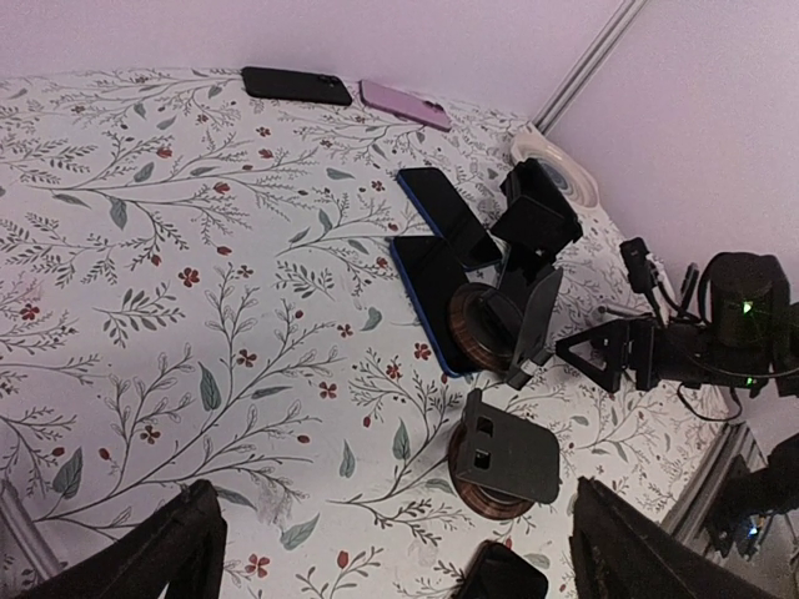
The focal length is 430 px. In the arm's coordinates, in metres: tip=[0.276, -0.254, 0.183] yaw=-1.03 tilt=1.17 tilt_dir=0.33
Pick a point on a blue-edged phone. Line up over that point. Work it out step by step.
Blue-edged phone: pixel (431, 273)
Spot straight below the gripper: (269, 544)
Gap right in the picture ≈ 0.114 m
Gap up in the picture ≈ 0.245 m
Picture right, in the arm's axes = (cos(yaw), sin(yaw)) = (cos(-1.03), sin(-1.03)) = (0.515, -0.857)
Picture up, in the arm's axes = (-sin(yaw), cos(yaw)) = (0.857, 0.515)
Move = gap right * picture right + gap up * picture up = 0.114 * (0.515, -0.857) + 0.245 * (0.857, 0.515) = (0.269, 0.028) m
Target = tip + move = (0.276, -0.254) + (0.269, 0.028) = (0.545, -0.226) m
Distance to move = sqrt(0.269^2 + 0.028^2) = 0.270 m
Lined up already (within 0.02 m)? 0.270 >= 0.02, so no
